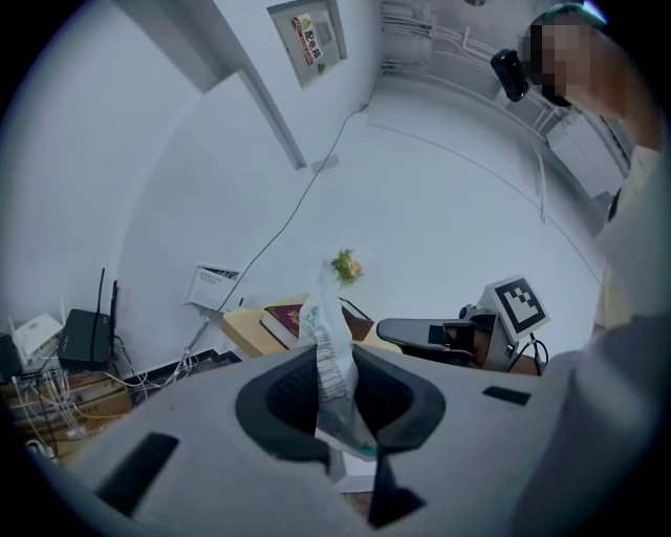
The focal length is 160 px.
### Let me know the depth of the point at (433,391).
4.6 centimetres

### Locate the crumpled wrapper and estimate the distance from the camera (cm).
(326,350), 8.8 centimetres

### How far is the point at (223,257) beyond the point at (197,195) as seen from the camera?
26.7 centimetres

